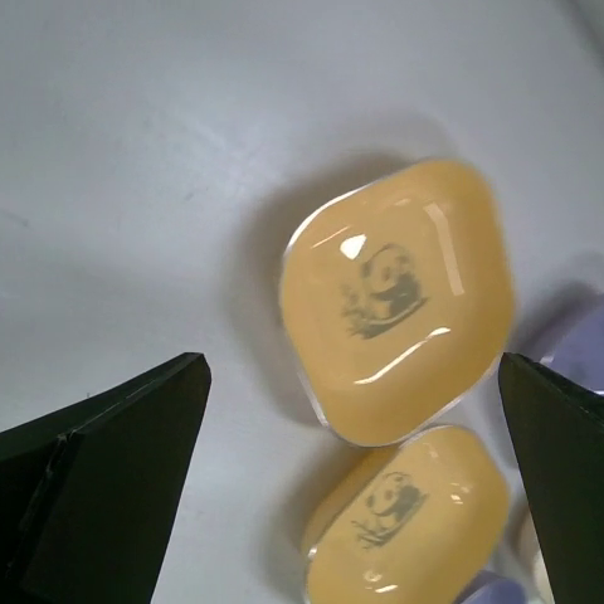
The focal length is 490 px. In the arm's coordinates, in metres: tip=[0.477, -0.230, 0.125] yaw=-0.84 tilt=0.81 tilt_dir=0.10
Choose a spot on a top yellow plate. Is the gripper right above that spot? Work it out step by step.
Top yellow plate: at (397, 283)
Where the gripper would land: (235, 289)
Error right in the image: about 0.096 m
Error up in the image: about -0.008 m
Image right, in the arm's axes = (cos(yaw), sin(yaw)) = (cos(-0.84), sin(-0.84)) = (0.667, -0.745)
Image up, in the arm's axes = (-sin(yaw), cos(yaw)) = (0.745, 0.667)
Move = error right * image right + error up * image up = 0.096 * (0.667, -0.745) + (-0.008) * (0.745, 0.667) = (0.058, -0.077) m
New position = tip + move = (0.477, -0.230) + (0.058, -0.077) = (0.535, -0.307) m
Distance to move = sqrt(0.058^2 + (-0.077)^2) = 0.096 m
Lined up (within 0.02 m)? 0.096 >= 0.02, so no
